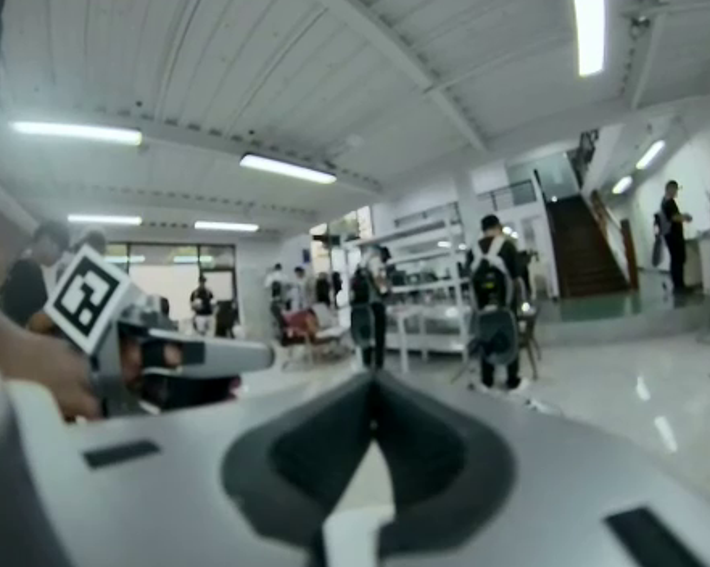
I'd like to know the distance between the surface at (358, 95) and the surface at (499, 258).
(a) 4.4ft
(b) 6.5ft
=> b
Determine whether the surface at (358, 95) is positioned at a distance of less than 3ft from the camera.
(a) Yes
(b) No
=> b
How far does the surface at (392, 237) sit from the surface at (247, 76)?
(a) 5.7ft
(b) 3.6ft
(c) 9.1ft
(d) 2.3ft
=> c
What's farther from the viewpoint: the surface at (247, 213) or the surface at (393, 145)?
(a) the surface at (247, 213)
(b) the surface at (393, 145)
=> a
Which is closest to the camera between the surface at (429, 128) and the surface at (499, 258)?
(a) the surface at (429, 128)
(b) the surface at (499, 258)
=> b
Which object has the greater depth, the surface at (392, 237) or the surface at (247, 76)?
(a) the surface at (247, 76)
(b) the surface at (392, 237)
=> b
